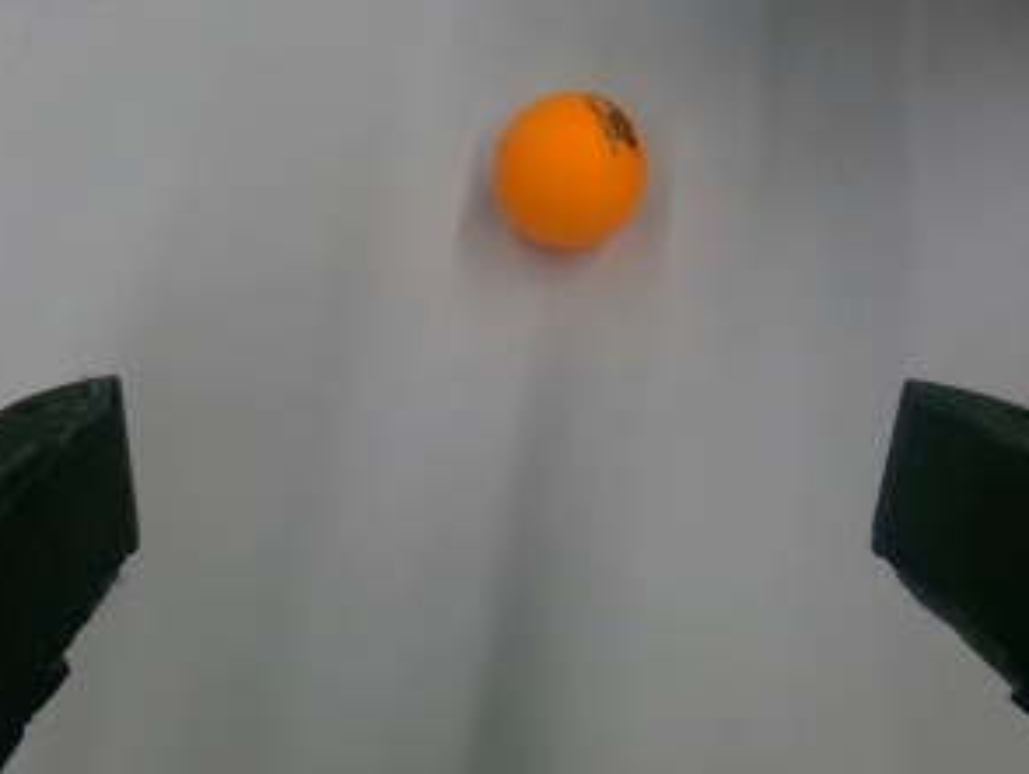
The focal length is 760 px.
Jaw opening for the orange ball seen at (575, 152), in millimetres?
38 mm
